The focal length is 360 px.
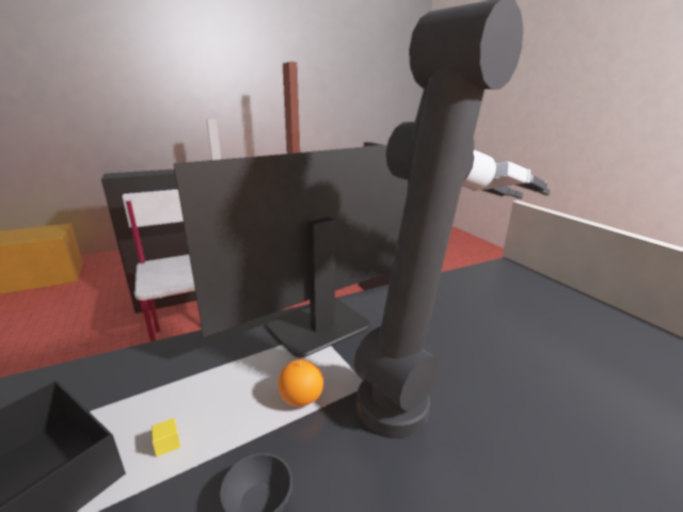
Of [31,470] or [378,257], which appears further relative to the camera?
[378,257]

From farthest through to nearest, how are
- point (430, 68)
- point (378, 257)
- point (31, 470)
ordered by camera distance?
point (378, 257) → point (31, 470) → point (430, 68)

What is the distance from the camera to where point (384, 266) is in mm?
978

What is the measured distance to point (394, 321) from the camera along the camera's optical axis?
0.575 m

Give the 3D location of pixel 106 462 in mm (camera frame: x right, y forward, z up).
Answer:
(-334, 518, -293)

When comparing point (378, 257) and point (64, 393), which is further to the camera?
point (378, 257)

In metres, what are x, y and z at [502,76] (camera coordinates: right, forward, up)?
(0.207, 0.469, 0.231)

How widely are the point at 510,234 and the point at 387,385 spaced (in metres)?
0.914

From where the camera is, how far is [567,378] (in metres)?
0.751

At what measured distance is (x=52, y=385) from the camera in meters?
0.608

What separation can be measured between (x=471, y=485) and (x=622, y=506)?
20.7 cm

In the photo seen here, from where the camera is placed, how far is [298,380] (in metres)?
0.638

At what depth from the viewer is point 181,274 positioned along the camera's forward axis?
75.63 inches

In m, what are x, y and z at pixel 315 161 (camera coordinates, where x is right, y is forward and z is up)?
(-0.053, 0.742, 0.192)

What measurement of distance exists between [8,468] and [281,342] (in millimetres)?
481

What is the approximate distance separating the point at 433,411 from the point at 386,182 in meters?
0.511

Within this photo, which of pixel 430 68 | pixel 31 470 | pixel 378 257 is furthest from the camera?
pixel 378 257

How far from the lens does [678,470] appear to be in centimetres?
56.6

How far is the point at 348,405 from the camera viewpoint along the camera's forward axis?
67.7 centimetres

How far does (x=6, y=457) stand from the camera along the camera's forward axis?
0.570 m

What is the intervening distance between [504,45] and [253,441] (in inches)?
26.91

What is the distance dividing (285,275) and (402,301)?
0.317 metres

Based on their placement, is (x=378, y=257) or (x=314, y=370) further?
(x=378, y=257)
